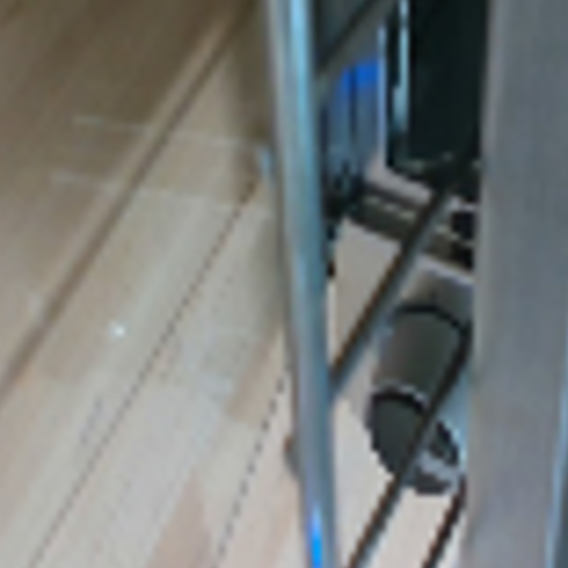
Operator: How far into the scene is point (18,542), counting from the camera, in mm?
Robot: The camera is 180 mm from point (18,542).
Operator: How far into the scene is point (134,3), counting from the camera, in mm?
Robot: The camera is 176 mm from point (134,3).
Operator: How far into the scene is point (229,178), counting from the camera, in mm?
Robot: The camera is 227 mm from point (229,178).
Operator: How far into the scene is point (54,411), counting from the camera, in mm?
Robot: The camera is 182 mm from point (54,411).
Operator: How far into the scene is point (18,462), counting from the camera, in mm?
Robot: The camera is 175 mm from point (18,462).
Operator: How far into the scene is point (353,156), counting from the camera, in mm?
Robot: The camera is 249 mm from point (353,156).
